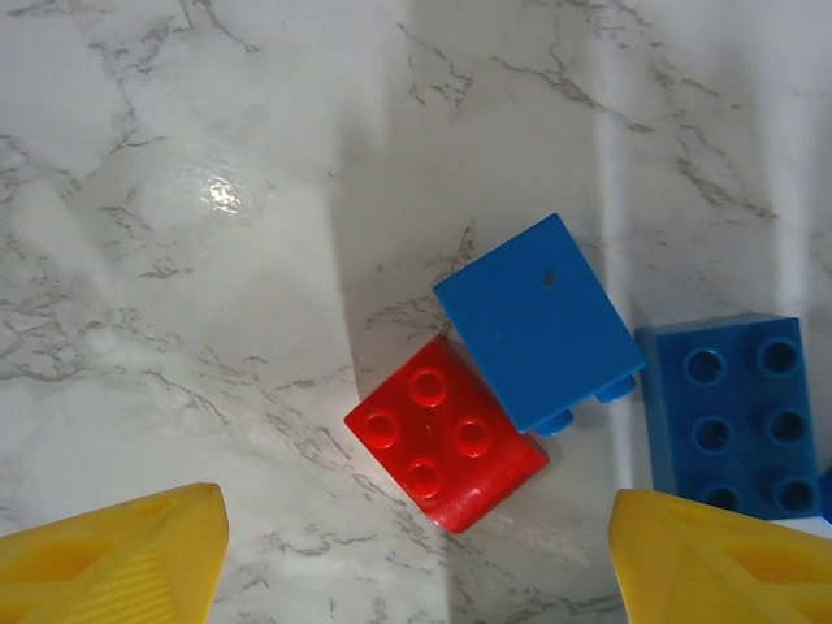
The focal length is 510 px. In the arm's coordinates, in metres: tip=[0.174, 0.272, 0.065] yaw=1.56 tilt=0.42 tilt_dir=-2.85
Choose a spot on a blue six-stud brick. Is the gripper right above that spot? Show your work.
Blue six-stud brick: at (741, 410)
Going straight down, the gripper lands at: (437, 458)
Gap right in the image ≈ 0.071 m
Gap up in the image ≈ 0.014 m
Image right, in the arm's axes = (cos(yaw), sin(yaw)) = (cos(1.56), sin(1.56)) = (0.011, 1.000)
Image up, in the arm's axes = (-sin(yaw), cos(yaw)) = (-1.000, 0.011)
Move = gap right * image right + gap up * image up = 0.071 * (0.011, 1.000) + 0.014 * (-1.000, 0.011) = (-0.013, 0.071) m
Target = tip + move = (0.174, 0.272) + (-0.013, 0.071) = (0.161, 0.343) m
Length of the move = sqrt((-0.013)^2 + 0.071^2) = 0.072 m
Lined up (within 0.02 m)? 0.072 >= 0.02, so no
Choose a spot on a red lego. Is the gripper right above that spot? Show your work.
Red lego: at (449, 436)
Going straight down, the gripper lands at: (437, 458)
Gap right in the image ≈ 0.003 m
Gap up in the image ≈ 0.006 m
Image right, in the arm's axes = (cos(yaw), sin(yaw)) = (cos(1.56), sin(1.56)) = (0.011, 1.000)
Image up, in the arm's axes = (-sin(yaw), cos(yaw)) = (-1.000, 0.011)
Move = gap right * image right + gap up * image up = 0.003 * (0.011, 1.000) + 0.006 * (-1.000, 0.011) = (-0.006, 0.003) m
Target = tip + move = (0.174, 0.272) + (-0.006, 0.003) = (0.168, 0.275) m
Length of the move = sqrt((-0.006)^2 + 0.003^2) = 0.007 m
Lined up (within 0.02 m)? 0.007 < 0.02, so yes
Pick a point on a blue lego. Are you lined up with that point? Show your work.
Blue lego: at (536, 319)
Going straight down, the gripper lands at: (437, 458)
Gap right in the image ≈ 0.023 m
Gap up in the image ≈ 0.035 m
Image right, in the arm's axes = (cos(yaw), sin(yaw)) = (cos(1.56), sin(1.56)) = (0.011, 1.000)
Image up, in the arm's axes = (-sin(yaw), cos(yaw)) = (-1.000, 0.011)
Move = gap right * image right + gap up * image up = 0.023 * (0.011, 1.000) + 0.035 * (-1.000, 0.011) = (-0.035, 0.023) m
Target = tip + move = (0.174, 0.272) + (-0.035, 0.023) = (0.139, 0.295) m
Length of the move = sqrt((-0.035)^2 + 0.023^2) = 0.042 m
Lined up (within 0.02 m)? 0.042 >= 0.02, so no
